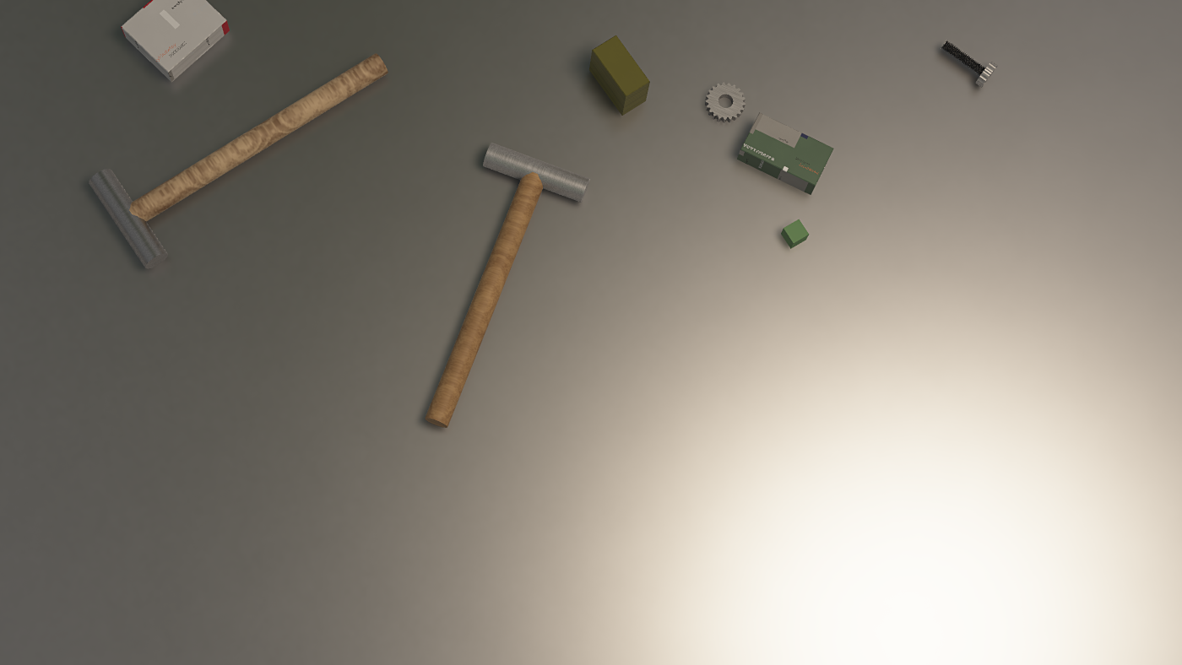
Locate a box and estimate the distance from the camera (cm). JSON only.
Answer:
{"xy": [175, 33], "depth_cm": 220.2}

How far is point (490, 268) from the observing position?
2159 mm

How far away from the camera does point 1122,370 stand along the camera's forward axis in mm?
2193

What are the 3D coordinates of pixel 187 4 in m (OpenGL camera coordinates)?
(-0.425, 0.346, -2.211)

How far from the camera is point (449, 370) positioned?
213.0cm

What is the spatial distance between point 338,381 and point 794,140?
53.8 cm

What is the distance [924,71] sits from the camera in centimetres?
226.9

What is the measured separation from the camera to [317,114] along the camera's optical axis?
2.202 meters

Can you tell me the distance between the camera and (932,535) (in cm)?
213.7

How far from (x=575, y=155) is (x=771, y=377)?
1.030 feet

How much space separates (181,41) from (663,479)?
0.681 m

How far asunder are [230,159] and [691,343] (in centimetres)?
51.5

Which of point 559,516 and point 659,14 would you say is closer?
point 559,516

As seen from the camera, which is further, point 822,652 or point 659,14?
point 659,14

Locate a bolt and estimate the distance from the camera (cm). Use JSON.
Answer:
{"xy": [971, 63], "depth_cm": 225.5}

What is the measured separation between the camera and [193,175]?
7.108 ft

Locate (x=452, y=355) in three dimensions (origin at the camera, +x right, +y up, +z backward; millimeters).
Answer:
(-141, -24, -2136)

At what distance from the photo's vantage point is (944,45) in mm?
2259
